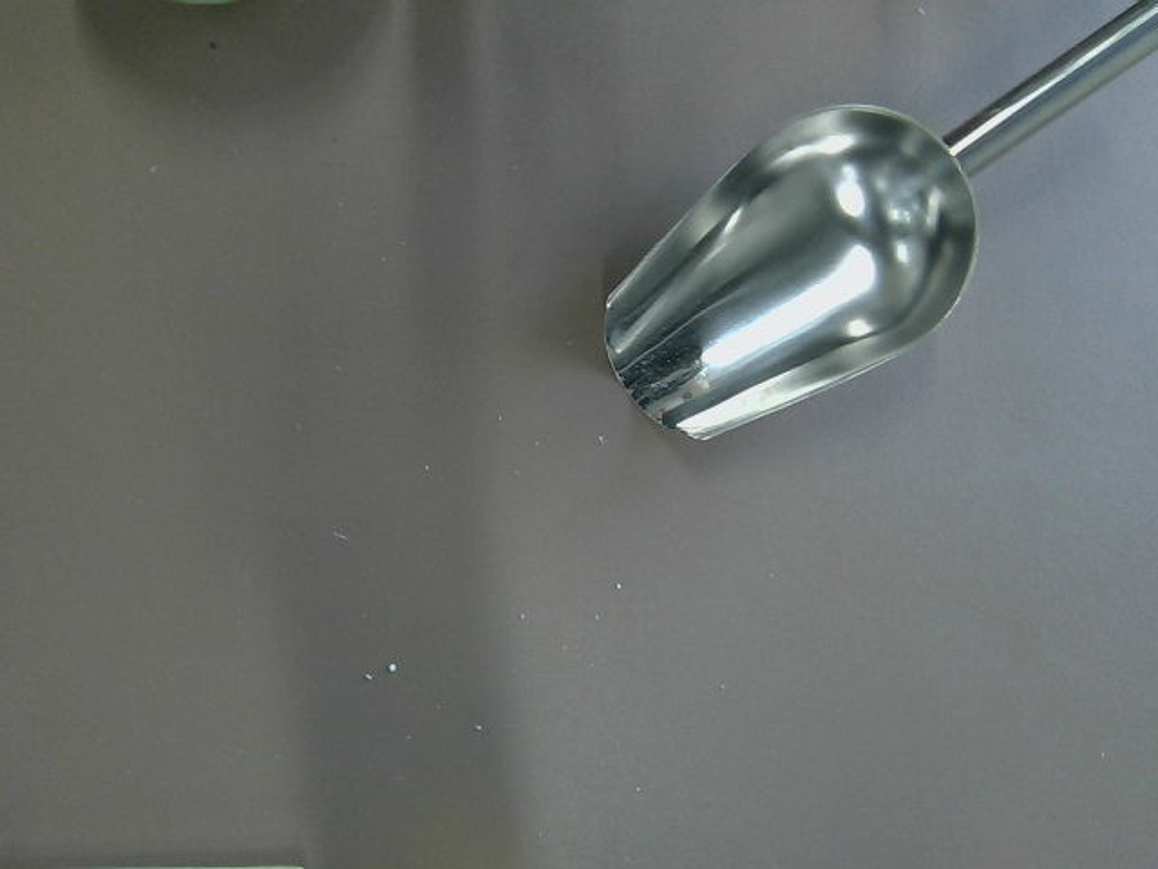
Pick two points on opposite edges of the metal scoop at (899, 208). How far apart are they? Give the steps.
Physical size ~ 8.7 cm
Opposite edges: (832, 107), (958, 296)
Apparent size = sqrt((958 - 832)**2 + (296 - 107)**2) = 227 px
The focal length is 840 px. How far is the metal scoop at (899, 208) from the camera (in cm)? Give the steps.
Depth = focal length * physical size / apparent size = 840 * 8.7 / 227 = 32.2 cm
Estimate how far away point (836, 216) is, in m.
0.324
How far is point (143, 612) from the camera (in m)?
0.358
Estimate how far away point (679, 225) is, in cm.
33.2
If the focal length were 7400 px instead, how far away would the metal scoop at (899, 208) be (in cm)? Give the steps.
Depth = focal length * physical size / apparent size = 7400 * 8.7 / 227 = 283.6 cm
